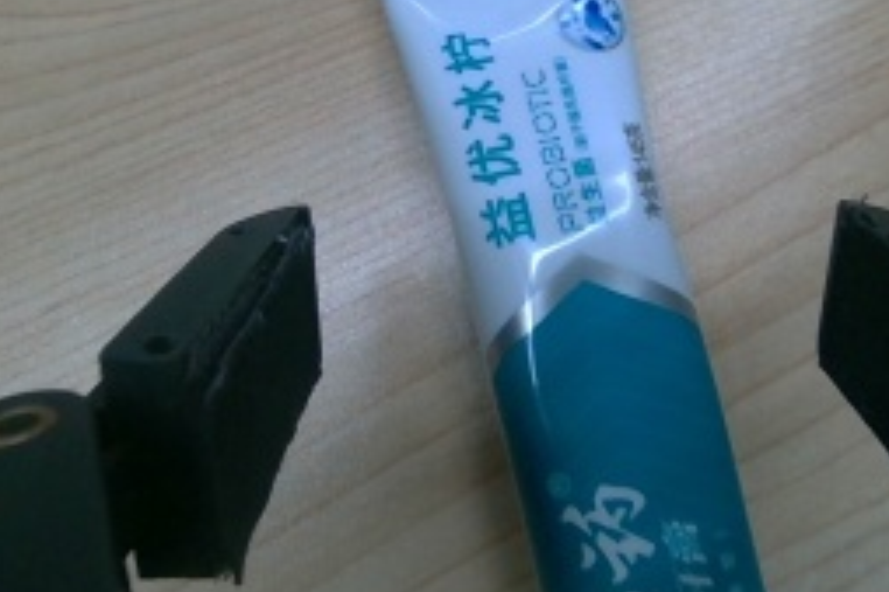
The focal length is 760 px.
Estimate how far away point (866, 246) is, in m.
0.088
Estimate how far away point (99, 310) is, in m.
0.140
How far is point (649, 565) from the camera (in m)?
0.109
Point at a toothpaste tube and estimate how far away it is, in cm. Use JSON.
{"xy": [505, 15], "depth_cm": 13.1}
